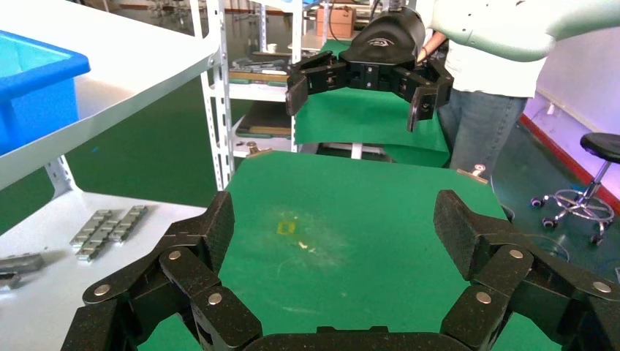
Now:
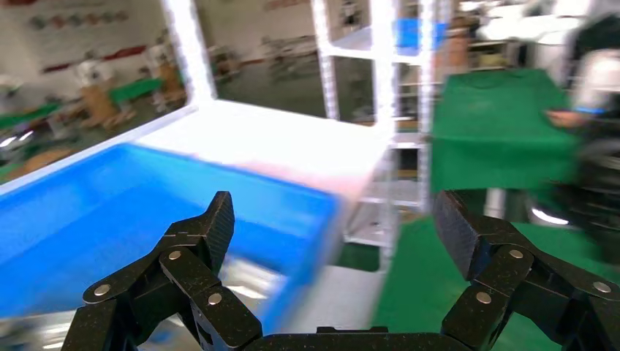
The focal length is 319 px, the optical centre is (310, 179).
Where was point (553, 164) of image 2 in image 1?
[402, 120]
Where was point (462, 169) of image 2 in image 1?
[328, 123]
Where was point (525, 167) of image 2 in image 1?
[380, 122]
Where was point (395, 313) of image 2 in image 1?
hidden
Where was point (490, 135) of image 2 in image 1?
[351, 91]
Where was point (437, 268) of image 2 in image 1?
[269, 196]
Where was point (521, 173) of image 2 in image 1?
[378, 128]
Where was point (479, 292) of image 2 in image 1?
on the gripper
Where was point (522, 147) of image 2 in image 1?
[378, 103]
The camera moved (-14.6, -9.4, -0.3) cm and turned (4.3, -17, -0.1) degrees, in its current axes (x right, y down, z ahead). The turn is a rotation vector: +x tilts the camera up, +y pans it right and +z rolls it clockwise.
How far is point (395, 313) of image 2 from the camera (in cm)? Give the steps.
In image 1: hidden, so can't triangulate
Estimated depth ~ 55.8 cm
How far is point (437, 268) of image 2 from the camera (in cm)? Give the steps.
In image 1: (269, 196)
Lens distortion: small
Without the rotation = (269, 196) rotated by (-4.3, 17, 0.1) degrees = (364, 221)
Shift in x = 364 - 437 = -73 px
Pixels from centre = 364 - 310 = 54 px
Depth = (focal length * move right - pixels from centre * move ahead) / shift = (319 * (-14.6) - 54 * (-0.3)) / (-73) = (-4657.4 - (-16.2)) / (-73) = -4641.2 / (-73) = 63.6 cm
